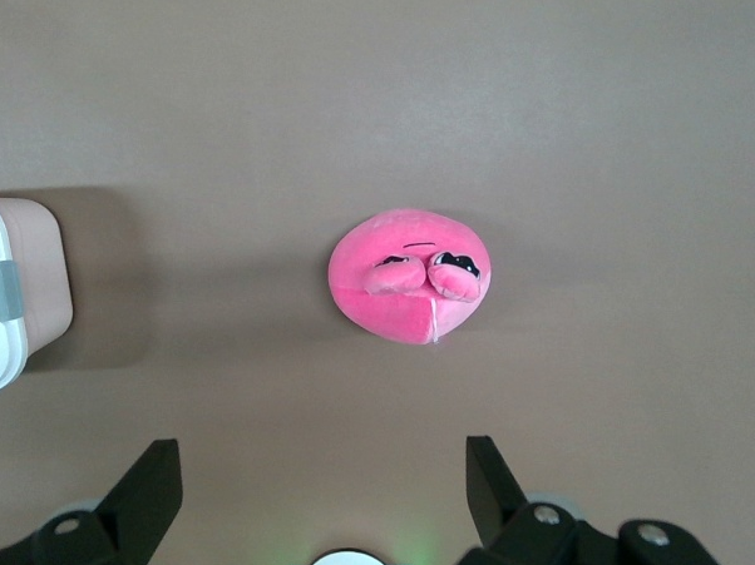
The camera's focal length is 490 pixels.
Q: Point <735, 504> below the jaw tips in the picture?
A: yes
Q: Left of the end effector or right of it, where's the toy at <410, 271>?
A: right
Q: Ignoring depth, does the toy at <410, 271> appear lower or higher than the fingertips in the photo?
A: higher
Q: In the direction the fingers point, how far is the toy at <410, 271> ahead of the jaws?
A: 0.29 meters
